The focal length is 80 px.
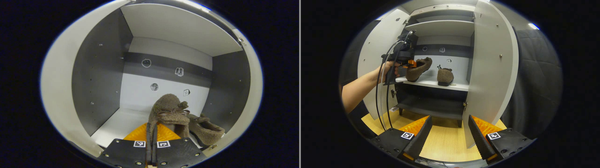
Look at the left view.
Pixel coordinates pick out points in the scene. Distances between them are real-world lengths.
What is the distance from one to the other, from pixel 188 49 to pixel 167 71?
8.34 inches

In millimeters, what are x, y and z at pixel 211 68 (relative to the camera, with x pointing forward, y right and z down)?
(360, 416, -126)

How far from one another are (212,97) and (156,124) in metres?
0.444

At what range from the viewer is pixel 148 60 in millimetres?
350

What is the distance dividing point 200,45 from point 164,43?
20.9 cm

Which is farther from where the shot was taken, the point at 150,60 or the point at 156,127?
the point at 150,60

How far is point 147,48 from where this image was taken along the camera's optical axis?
0.339m

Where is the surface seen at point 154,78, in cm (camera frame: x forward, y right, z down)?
(36.5, 2.6, -3.3)

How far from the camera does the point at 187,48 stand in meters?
0.345

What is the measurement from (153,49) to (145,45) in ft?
0.161

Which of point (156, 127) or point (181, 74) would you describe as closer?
point (156, 127)

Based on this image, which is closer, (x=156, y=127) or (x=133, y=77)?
(x=156, y=127)

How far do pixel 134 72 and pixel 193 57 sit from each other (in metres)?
0.348

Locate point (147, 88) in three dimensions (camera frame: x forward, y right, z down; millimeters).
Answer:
(371, -11, 20)

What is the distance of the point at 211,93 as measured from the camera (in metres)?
0.353

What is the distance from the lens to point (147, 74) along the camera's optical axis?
0.360 meters

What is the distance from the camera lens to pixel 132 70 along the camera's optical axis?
13.88 inches

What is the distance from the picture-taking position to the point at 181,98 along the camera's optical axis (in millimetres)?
386

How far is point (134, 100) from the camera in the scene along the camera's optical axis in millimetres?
378

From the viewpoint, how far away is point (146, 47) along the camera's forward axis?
0.337 m

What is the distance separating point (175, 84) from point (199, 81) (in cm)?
16.0
